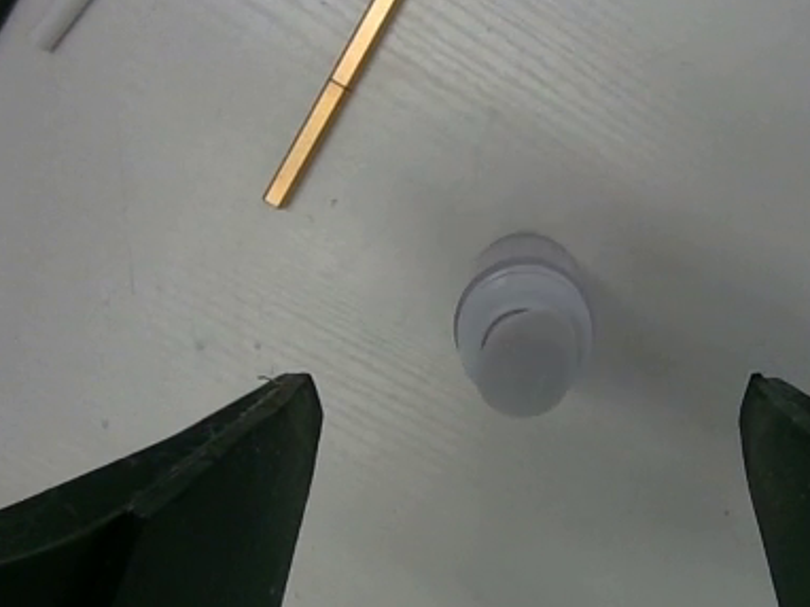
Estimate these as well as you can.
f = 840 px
> Moving sideways at a steady speed, the tan pencil at (280, 196) would exit the picture quickest by heading which way, right or left?
Left.
> Would turning the camera left reduce the error in centring the tan pencil at (280, 196)?
Yes.
